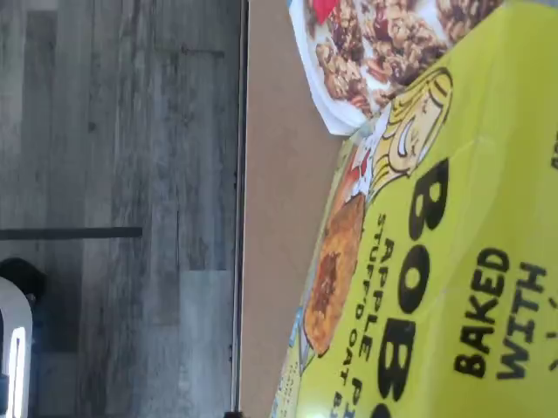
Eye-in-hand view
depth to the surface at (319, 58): 26 cm
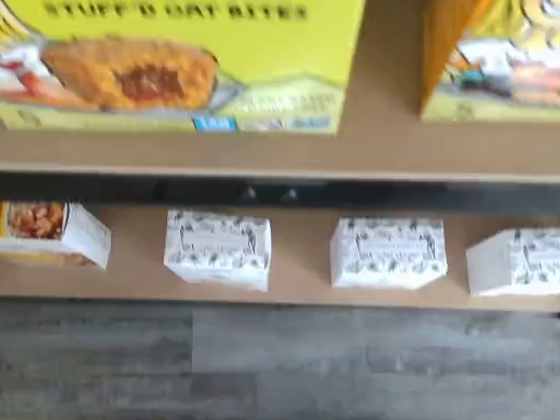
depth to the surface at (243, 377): 97 cm
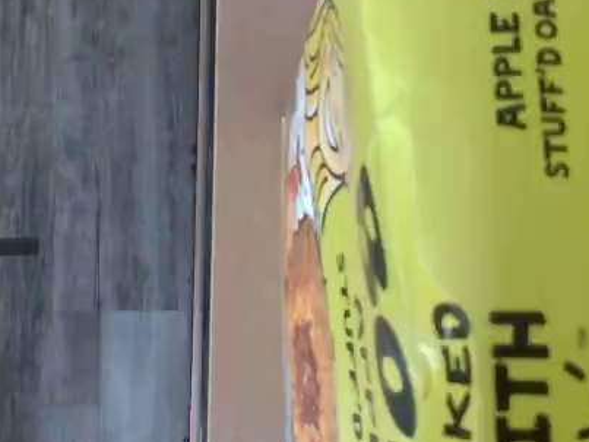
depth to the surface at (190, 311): 97 cm
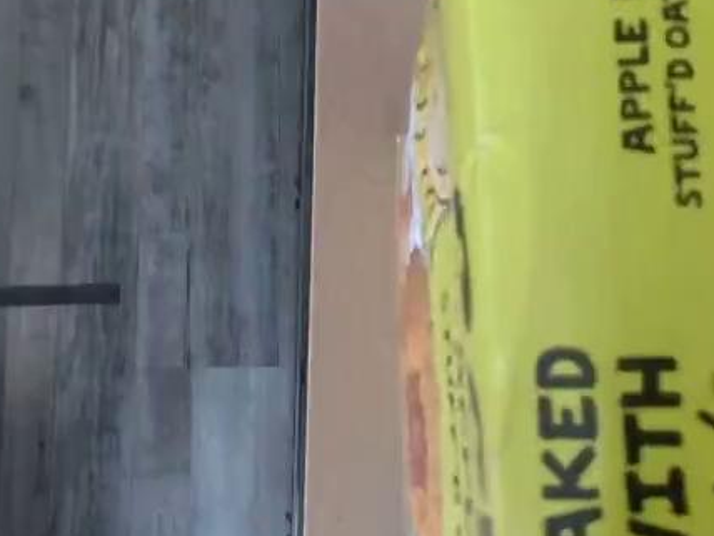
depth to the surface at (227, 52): 100 cm
